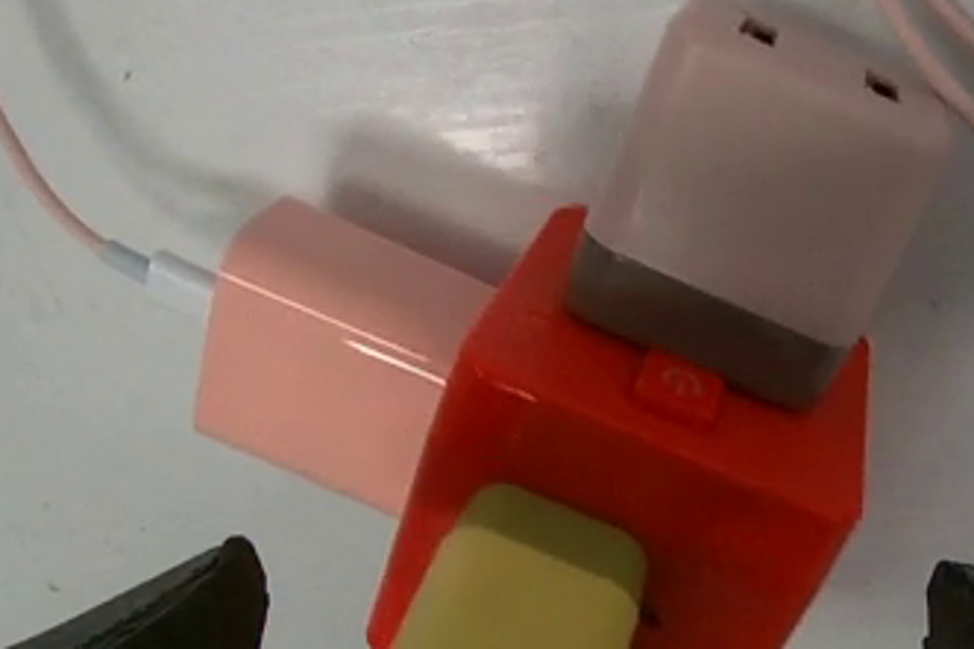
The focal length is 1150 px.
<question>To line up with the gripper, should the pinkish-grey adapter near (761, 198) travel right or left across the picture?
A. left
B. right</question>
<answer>A</answer>
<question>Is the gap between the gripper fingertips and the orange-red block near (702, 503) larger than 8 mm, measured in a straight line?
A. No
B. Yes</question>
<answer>B</answer>
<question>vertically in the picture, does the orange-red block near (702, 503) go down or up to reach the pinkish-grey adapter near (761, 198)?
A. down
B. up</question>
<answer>B</answer>
